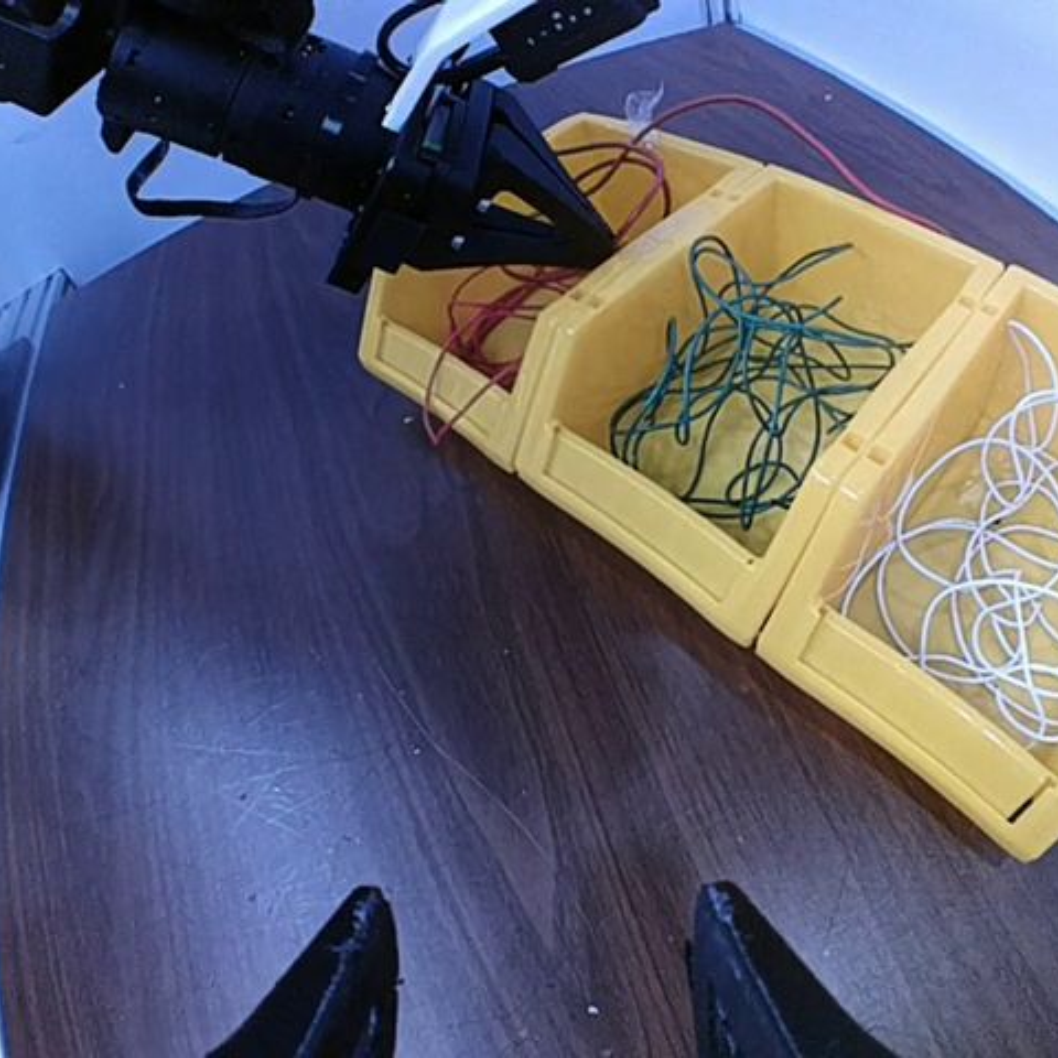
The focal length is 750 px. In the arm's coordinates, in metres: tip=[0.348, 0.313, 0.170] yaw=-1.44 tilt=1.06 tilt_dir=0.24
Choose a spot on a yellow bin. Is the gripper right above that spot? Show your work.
Yellow bin: at (1023, 794)
Going straight down, the gripper lands at: (638, 967)
Error right in the image ~ 0.124 m
Error up in the image ~ 0.030 m
Image right, in the arm's axes = (cos(yaw), sin(yaw)) = (cos(-1.44), sin(-1.44)) = (0.130, -0.991)
Image up, in the arm's axes = (-sin(yaw), cos(yaw)) = (0.991, 0.130)
Move = error right * image right + error up * image up = 0.124 * (0.130, -0.991) + 0.030 * (0.991, 0.130) = (0.046, -0.119) m
Goal = tip + move = (0.348, 0.313) + (0.046, -0.119) = (0.394, 0.194) m
Distance to move = sqrt(0.046**2 + (-0.119)**2) = 0.128 m
Lined up (within 0.02 m)? 0.128 >= 0.02, so no
